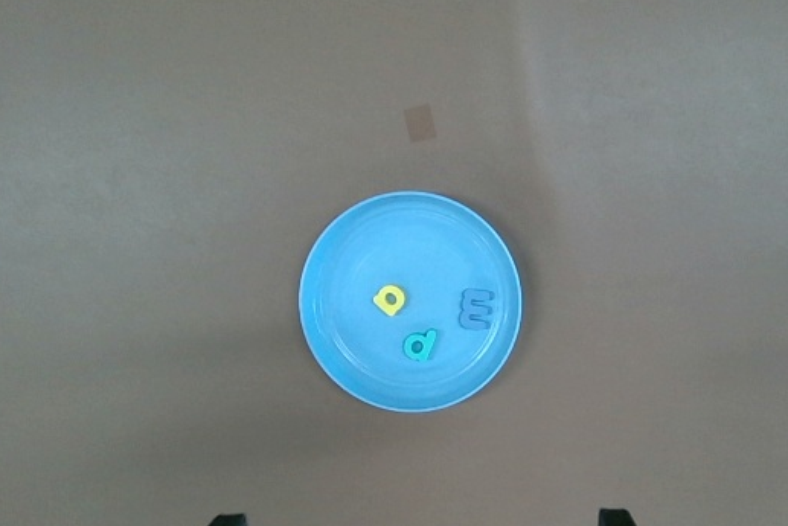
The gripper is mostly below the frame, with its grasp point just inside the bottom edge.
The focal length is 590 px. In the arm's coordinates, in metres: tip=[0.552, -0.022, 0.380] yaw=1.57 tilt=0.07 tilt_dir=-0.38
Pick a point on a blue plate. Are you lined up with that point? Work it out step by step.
Blue plate: at (409, 285)
Where the gripper would land: (463, 302)
Offset right in the picture ~ -0.050 m
Offset up in the picture ~ 0.016 m
Picture right, in the arm's axes = (cos(yaw), sin(yaw)) = (cos(1.57), sin(1.57)) = (0.001, 1.000)
Picture up, in the arm's axes = (-sin(yaw), cos(yaw)) = (-1.000, 0.001)
Move = offset right * picture right + offset up * picture up = -0.050 * (0.001, 1.000) + 0.016 * (-1.000, 0.001) = (-0.016, -0.050) m
Target = tip + move = (0.552, -0.022) + (-0.016, -0.050) = (0.536, -0.072) m
Length of the move = sqrt((-0.016)**2 + (-0.050)**2) = 0.052 m
Lined up (within 0.02 m)? 0.052 >= 0.02, so no
